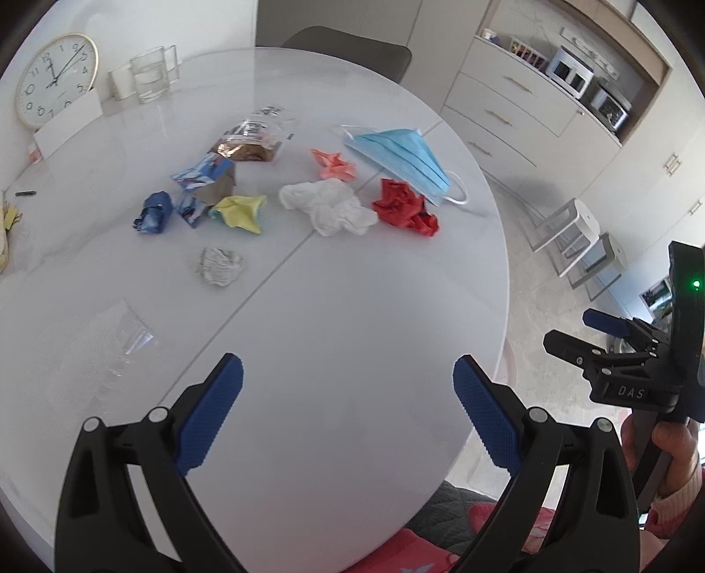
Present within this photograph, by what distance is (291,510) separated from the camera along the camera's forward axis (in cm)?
15.4

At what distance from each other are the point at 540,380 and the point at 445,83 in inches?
74.04

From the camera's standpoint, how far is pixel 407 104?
0.47 meters

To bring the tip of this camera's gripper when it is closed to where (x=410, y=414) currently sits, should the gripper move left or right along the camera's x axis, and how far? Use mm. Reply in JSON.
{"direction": "right", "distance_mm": 54}

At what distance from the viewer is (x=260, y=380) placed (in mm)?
200

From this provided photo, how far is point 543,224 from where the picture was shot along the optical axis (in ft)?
4.98

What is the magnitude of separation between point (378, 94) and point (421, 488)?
25.70 inches

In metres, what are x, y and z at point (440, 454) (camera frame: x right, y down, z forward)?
(0.082, 0.146, 0.195)

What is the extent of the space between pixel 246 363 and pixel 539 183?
2.06m

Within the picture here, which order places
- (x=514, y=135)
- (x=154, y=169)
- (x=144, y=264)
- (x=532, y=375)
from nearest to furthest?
1. (x=144, y=264)
2. (x=154, y=169)
3. (x=532, y=375)
4. (x=514, y=135)

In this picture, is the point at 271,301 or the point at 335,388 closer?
the point at 335,388

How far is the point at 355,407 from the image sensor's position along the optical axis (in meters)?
0.20

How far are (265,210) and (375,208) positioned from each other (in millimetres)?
121

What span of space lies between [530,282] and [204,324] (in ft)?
5.37

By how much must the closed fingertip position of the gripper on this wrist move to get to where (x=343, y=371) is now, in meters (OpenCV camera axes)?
(-0.003, 0.035, 0.086)

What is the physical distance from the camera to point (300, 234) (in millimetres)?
271

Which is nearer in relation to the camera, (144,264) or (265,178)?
(144,264)

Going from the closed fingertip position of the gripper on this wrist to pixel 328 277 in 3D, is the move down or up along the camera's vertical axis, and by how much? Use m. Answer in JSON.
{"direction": "up", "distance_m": 0.044}

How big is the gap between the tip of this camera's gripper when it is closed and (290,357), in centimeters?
9.8

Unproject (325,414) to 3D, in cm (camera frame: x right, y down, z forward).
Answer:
(-1.7, 10.0, 19.8)

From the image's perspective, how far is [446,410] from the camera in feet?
0.70

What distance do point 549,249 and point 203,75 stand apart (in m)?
2.09

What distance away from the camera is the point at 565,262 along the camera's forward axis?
1.50m

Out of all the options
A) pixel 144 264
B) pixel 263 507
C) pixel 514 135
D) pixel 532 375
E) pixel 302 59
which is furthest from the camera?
pixel 514 135

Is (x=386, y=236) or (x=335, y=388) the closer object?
(x=335, y=388)

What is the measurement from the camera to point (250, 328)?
0.22 metres

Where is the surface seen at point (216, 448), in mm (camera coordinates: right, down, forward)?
(-103, 126, 167)
